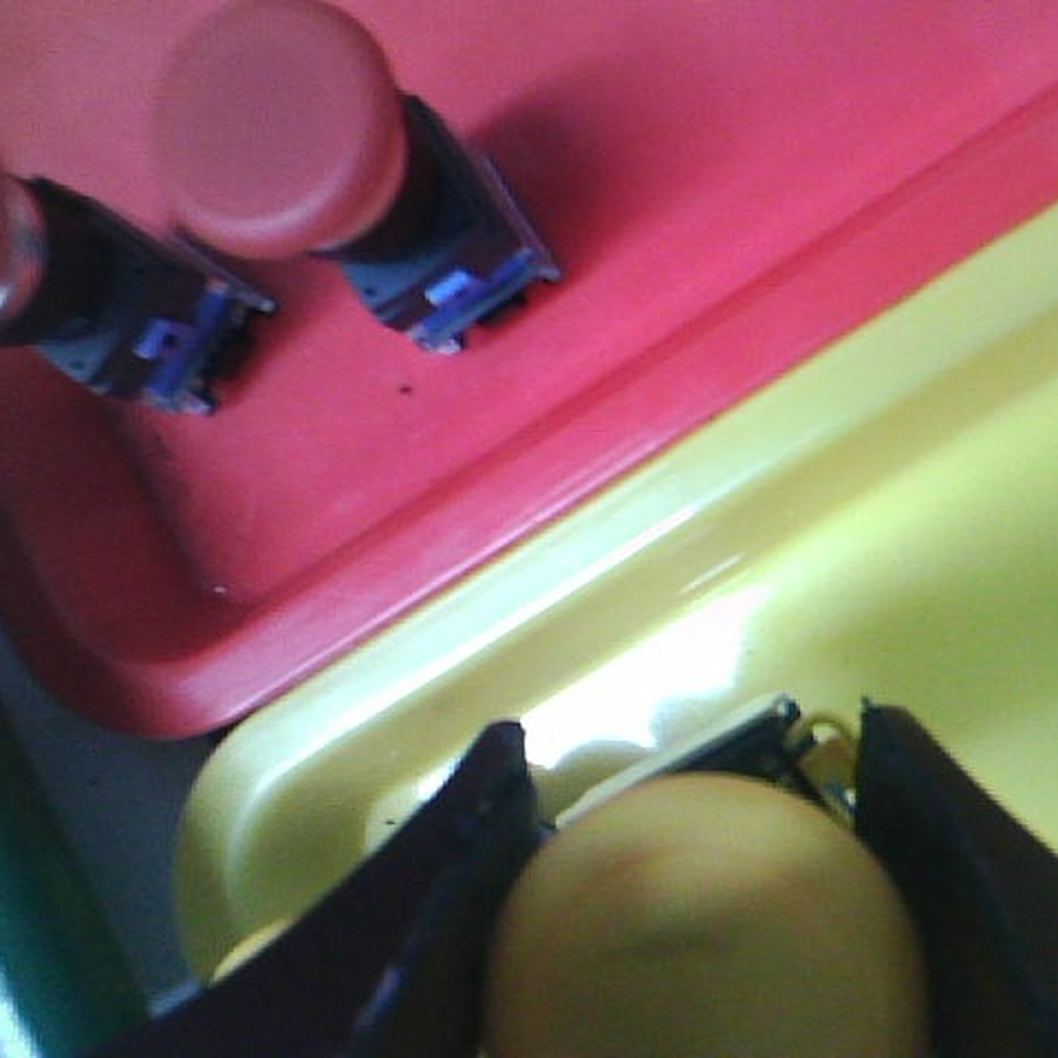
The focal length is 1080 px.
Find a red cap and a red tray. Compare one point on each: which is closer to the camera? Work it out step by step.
Red cap: at (281, 133), depth ~ 15.4 cm
Red tray: at (746, 175), depth ~ 22.0 cm
Compare the depths: 15.4 < 22.0
Answer: red cap
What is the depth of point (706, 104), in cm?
22.3
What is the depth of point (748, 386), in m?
0.190
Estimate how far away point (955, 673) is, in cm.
21.0
